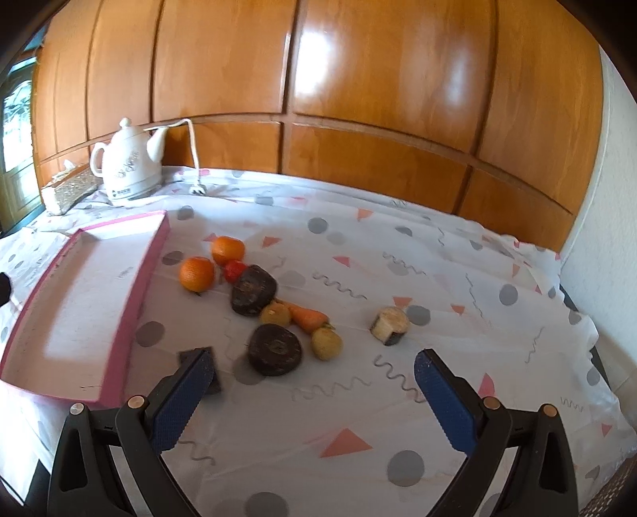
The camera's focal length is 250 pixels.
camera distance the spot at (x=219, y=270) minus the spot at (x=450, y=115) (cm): -6.2
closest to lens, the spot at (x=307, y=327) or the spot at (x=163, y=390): spot at (x=163, y=390)
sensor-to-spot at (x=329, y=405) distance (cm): 16.9
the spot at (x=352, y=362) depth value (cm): 20.4
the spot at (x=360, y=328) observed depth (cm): 23.6
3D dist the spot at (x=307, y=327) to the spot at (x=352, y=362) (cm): 5.1
